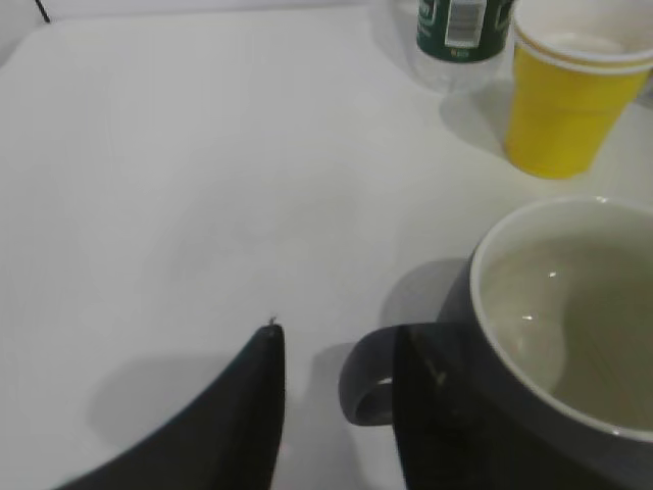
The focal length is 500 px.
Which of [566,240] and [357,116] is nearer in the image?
[566,240]

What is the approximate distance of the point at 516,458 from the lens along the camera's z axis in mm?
68

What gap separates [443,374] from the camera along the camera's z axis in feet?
0.304

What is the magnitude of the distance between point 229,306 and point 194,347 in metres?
0.024

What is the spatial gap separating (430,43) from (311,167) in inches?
4.36

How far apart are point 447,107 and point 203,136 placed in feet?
0.523

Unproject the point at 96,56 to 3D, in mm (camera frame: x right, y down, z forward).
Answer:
(-179, -133, 394)

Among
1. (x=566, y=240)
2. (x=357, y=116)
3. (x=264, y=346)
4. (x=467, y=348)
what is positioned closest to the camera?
(x=264, y=346)

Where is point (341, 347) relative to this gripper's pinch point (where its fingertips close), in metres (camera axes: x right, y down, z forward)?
(0.004, 0.018, 0.102)

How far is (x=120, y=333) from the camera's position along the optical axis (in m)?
0.232

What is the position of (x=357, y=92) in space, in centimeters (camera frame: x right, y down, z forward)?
(2.1, -9.3, 34.7)

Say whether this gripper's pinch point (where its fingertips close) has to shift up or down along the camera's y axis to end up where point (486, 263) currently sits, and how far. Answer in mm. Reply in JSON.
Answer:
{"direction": "up", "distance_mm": 24}

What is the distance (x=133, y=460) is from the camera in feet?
0.217

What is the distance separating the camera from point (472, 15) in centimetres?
29.3

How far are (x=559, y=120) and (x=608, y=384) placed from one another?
0.422 ft

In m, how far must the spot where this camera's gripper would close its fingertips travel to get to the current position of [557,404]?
0.053

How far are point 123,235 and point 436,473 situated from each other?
0.232 metres

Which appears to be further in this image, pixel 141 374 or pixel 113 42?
pixel 113 42

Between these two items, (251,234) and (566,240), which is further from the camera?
(251,234)

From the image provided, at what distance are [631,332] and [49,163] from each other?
1.045 feet

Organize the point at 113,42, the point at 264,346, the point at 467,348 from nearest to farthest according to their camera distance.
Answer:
the point at 264,346
the point at 467,348
the point at 113,42

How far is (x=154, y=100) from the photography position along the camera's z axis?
0.352 metres

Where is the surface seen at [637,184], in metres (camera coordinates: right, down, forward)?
(0.170, -0.024, 0.278)

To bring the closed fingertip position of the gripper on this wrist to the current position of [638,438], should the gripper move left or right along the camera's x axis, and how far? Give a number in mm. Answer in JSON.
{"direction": "right", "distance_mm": 69}

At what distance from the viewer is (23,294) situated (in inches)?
9.79

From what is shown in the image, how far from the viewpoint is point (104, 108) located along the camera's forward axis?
34.9cm

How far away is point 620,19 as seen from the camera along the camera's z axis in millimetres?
257
